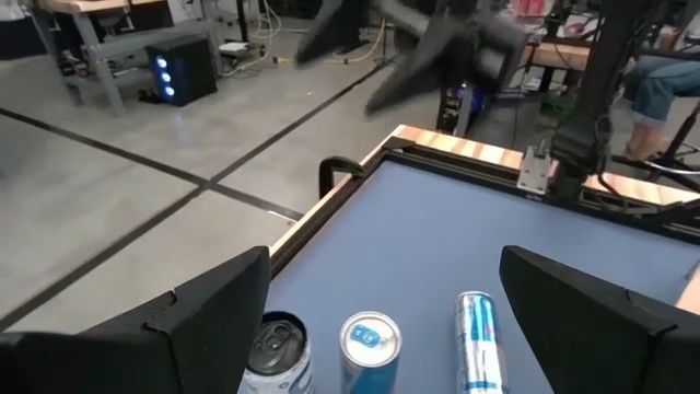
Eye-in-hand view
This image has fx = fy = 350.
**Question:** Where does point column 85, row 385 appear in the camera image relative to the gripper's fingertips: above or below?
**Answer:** Below

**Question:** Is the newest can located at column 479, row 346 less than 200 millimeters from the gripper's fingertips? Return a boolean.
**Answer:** False

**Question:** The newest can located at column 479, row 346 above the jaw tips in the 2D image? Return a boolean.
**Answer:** False

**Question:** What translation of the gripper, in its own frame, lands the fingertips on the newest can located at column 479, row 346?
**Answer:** 127 millimeters right / 225 millimeters down / 210 millimeters forward

